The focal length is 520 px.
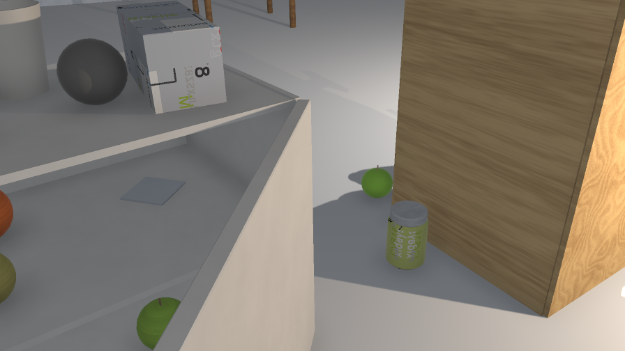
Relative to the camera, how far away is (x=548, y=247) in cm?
68.0

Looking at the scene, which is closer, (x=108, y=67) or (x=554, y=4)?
(x=108, y=67)

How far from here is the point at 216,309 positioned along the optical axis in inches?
11.37

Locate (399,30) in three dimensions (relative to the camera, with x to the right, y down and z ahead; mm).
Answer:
(386, -647, 2316)

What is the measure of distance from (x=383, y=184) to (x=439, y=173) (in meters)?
0.18

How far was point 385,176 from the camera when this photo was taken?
98.5 cm

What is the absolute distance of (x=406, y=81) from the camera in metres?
0.82

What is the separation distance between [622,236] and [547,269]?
0.16 meters

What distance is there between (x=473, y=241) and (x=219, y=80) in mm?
471

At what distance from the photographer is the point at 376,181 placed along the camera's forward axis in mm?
980

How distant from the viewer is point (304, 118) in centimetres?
51.8

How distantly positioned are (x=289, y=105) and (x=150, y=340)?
33.6cm

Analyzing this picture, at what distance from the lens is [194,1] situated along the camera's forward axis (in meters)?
2.56

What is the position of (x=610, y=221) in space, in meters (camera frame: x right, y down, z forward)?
(0.406, 0.063, 0.711)

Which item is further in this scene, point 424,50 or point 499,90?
point 424,50

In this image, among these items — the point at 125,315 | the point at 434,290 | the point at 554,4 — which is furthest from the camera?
the point at 434,290

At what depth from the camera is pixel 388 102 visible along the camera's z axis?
1490mm
